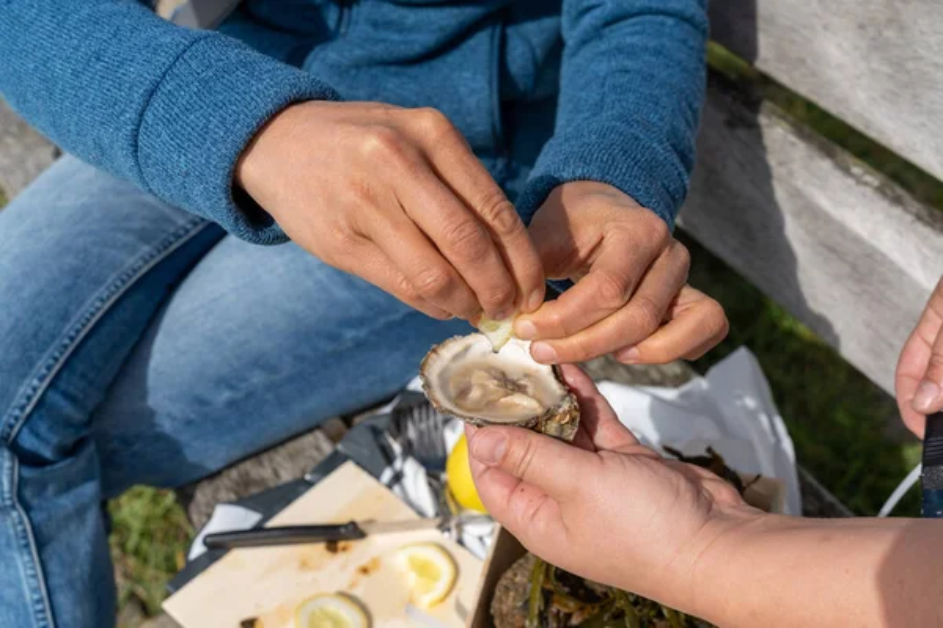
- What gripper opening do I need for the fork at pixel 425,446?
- Approx. 2.9 centimetres.
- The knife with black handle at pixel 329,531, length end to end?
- Approx. 17.9 centimetres.
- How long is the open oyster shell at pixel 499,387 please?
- Approx. 9.6 centimetres.
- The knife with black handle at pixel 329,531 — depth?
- Approx. 81.5 centimetres.
